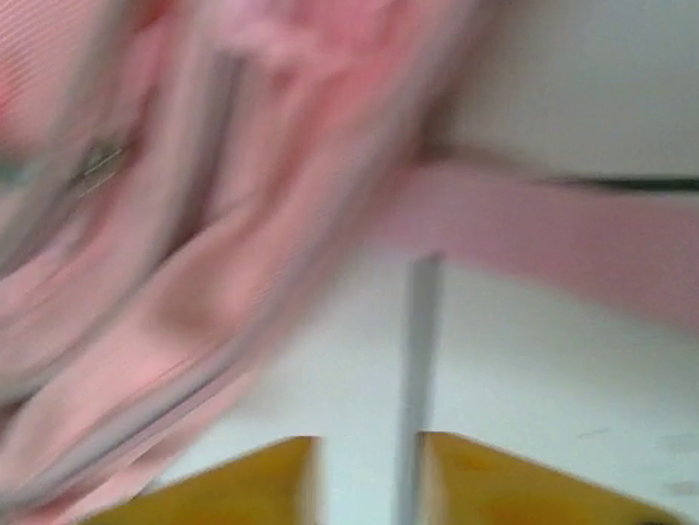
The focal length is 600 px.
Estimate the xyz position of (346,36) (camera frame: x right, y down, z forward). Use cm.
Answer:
(-0.1, -4.7, 12.3)

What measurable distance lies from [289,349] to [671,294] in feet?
0.331

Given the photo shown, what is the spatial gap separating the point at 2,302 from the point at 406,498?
12.0 cm

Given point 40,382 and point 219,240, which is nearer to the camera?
point 219,240

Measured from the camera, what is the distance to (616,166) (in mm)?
142

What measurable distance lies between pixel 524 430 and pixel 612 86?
87 mm

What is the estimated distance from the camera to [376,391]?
0.532 feet

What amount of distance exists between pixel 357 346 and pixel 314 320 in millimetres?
15

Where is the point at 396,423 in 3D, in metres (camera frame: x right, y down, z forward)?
(0.012, 0.042, 0.159)

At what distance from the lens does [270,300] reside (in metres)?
0.135

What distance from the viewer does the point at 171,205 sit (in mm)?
140

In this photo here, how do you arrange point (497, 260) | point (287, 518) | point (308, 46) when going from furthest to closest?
point (497, 260) > point (308, 46) > point (287, 518)

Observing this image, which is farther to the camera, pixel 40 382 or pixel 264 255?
pixel 40 382

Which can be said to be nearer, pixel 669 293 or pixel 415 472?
pixel 669 293

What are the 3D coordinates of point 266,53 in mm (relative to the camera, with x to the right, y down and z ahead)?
(-18, -45, 128)

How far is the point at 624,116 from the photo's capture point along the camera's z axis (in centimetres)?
14.2

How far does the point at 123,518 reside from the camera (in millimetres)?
68

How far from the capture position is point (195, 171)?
13.7 centimetres

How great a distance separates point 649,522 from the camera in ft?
0.209

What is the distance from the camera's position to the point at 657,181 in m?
0.138

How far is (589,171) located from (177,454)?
0.470 feet

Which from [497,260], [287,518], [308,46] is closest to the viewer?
[287,518]

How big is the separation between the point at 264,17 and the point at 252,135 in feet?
0.083
